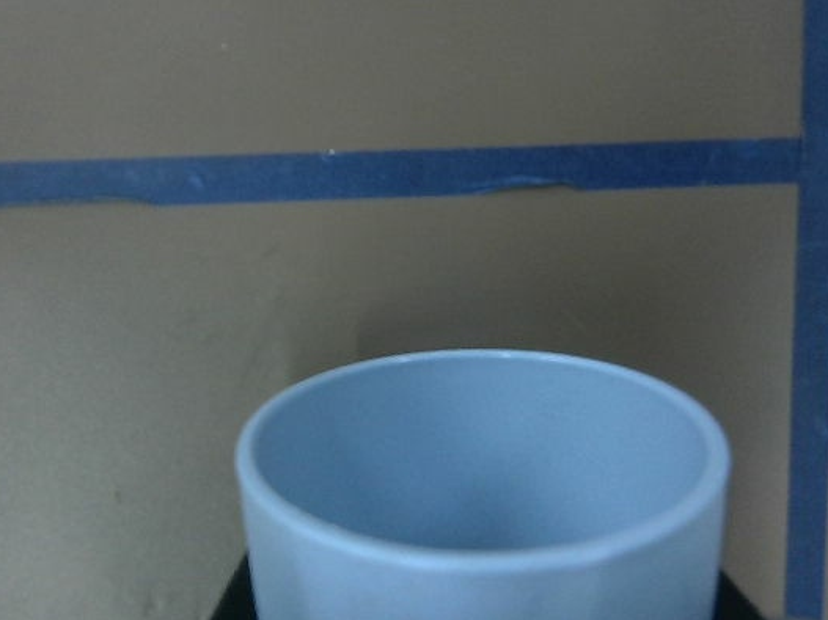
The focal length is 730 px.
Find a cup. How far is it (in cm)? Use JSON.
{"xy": [464, 512], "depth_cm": 15.2}
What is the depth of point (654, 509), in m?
0.144
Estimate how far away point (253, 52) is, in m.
0.158
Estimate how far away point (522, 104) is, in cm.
16.1
